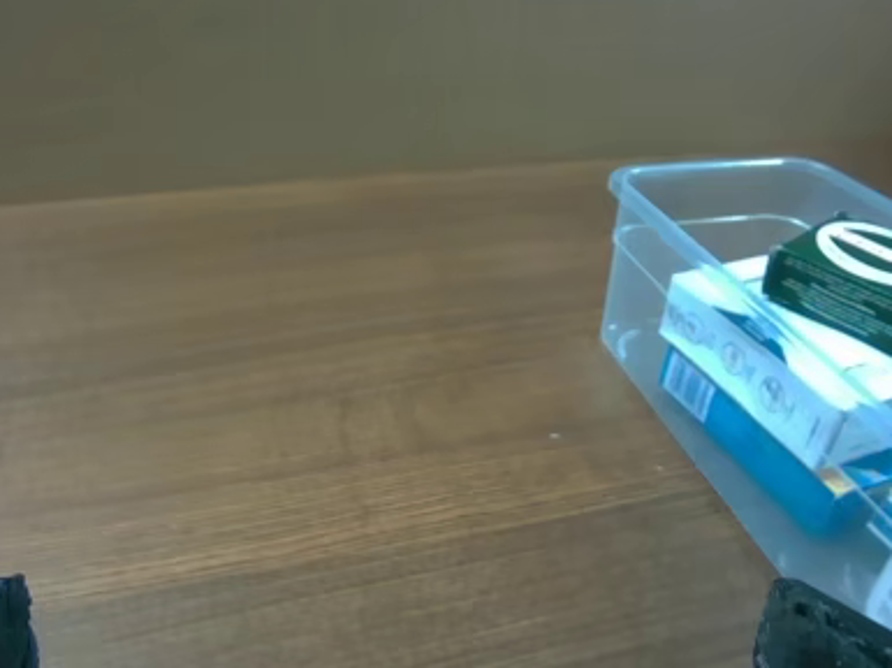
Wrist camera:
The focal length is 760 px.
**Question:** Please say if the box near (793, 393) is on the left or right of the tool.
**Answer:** Right

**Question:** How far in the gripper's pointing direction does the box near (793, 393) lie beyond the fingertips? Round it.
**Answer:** 0.20 metres

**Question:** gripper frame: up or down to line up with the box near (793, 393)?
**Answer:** Down

